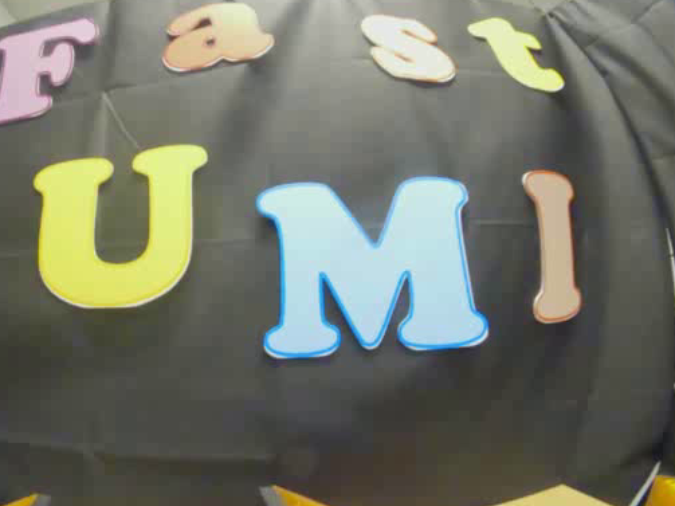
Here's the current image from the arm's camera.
52 inches: is pixel x=73, y=379 farther than that from the camera? Return a boolean. False
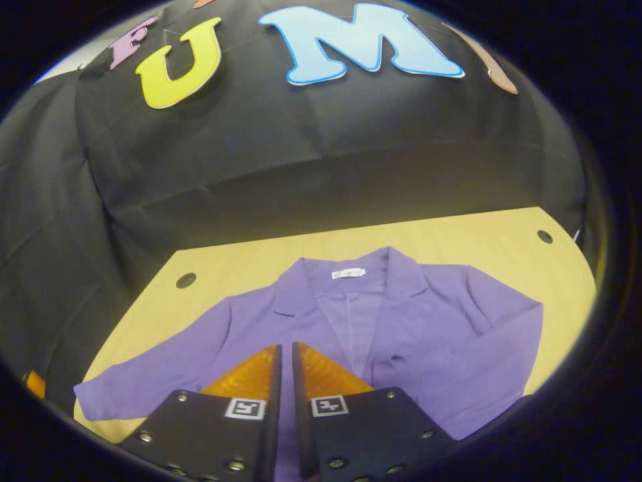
28 inches: is the small white neck label at pixel x=348, y=273 farther than that from the camera? Return a boolean. False
